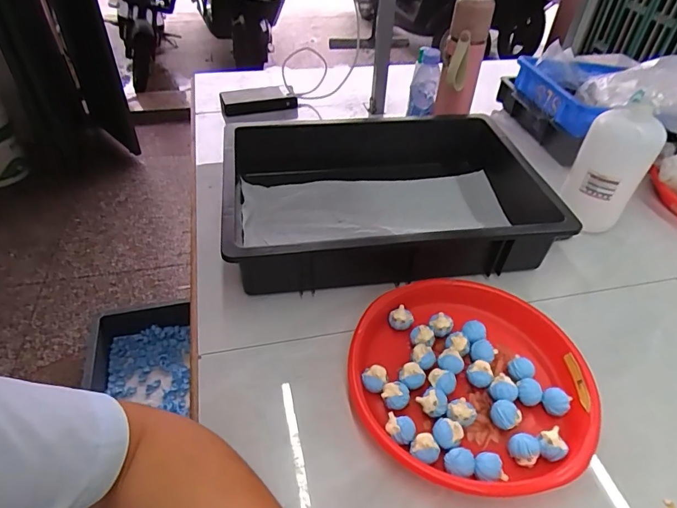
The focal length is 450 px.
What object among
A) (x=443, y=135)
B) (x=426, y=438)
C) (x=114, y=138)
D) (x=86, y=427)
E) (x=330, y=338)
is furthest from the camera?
(x=114, y=138)

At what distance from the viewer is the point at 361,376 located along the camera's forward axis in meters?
0.479

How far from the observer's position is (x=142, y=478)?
34.4cm

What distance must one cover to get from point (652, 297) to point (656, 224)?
0.569ft

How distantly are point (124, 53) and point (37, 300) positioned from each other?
1471 mm

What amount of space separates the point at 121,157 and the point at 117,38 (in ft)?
2.320

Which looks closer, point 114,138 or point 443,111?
point 443,111

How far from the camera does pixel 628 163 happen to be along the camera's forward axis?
0.620 metres

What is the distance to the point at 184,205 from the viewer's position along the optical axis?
1.758 metres

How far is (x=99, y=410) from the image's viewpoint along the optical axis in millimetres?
353

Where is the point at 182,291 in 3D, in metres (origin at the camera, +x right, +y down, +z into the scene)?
(-0.517, 0.124, 1.470)

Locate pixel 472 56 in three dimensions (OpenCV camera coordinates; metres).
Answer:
(0.226, -0.333, 0.757)

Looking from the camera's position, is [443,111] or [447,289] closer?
[447,289]

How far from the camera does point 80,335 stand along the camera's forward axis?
4.383 feet

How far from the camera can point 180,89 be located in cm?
243.4

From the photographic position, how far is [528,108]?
2.944 ft

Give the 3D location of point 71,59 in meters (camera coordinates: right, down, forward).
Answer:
(-1.107, -0.806, 1.838)

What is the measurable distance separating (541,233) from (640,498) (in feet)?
0.959

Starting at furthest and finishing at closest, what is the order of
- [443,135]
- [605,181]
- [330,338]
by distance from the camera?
[443,135] > [605,181] > [330,338]

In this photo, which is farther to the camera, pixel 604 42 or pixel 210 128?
pixel 604 42

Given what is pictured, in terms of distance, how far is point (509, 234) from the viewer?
1.821 ft

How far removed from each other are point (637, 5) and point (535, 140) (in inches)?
75.17

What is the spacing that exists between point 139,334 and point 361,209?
3.073ft
